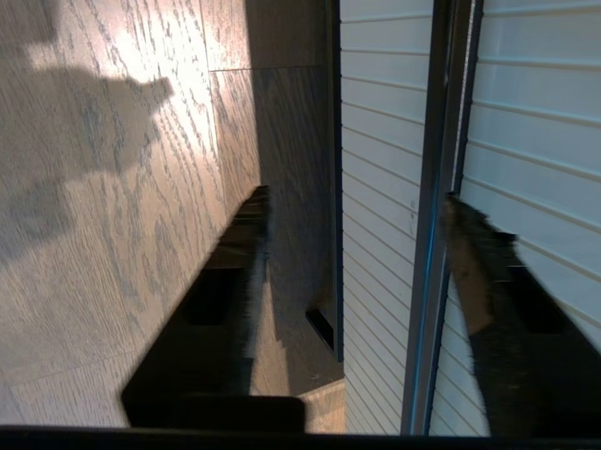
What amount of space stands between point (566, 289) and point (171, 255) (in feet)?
1.29

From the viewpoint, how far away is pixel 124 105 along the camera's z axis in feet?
1.29

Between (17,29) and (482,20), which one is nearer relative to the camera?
(482,20)

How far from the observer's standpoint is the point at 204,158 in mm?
439

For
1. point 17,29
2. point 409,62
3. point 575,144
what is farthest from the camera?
point 17,29

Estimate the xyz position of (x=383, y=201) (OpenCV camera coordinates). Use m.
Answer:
(0.066, -0.019, 0.316)

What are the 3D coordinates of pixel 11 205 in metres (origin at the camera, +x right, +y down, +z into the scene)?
(-0.269, -0.018, 0.387)

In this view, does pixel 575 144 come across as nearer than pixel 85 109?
Yes

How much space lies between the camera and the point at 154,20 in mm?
375

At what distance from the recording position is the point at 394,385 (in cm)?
36.2

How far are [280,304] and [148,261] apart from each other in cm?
18.4

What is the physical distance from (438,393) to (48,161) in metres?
0.40

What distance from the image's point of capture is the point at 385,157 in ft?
0.99

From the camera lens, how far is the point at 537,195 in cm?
18.6

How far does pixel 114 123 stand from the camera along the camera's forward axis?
39.4cm

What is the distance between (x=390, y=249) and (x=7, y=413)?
459 mm

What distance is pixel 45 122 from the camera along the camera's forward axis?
1.225 feet

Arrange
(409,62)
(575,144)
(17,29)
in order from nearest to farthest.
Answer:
1. (575,144)
2. (409,62)
3. (17,29)

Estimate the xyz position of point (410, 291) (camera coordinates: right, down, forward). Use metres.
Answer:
(0.085, 0.051, 0.306)

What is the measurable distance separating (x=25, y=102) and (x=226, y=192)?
0.652ft

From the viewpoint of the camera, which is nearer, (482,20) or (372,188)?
(482,20)

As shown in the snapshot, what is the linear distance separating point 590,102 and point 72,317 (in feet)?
1.61

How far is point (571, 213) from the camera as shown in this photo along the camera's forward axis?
172 millimetres
